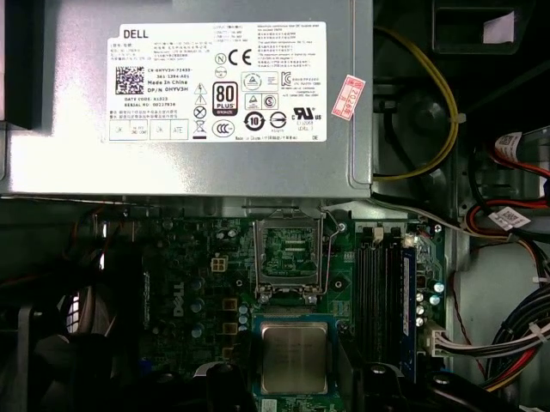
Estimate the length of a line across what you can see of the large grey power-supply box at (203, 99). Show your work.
Real span ~ 11.7 cm
Edge pixels: (41, 99), (371, 99)
Apparent span = 371 - 41 = 330 px
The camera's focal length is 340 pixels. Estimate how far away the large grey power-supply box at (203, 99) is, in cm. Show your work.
Distance = focal length * real span / apparent span = 340 * 11.7 / 330 = 12.1 cm
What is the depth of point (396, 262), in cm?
24.6
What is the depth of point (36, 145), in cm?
11.9
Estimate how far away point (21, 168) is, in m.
0.12
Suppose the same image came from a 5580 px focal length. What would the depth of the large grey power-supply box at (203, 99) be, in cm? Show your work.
Distance = focal length * real span / apparent span = 5580 * 11.7 / 330 = 197.8 cm
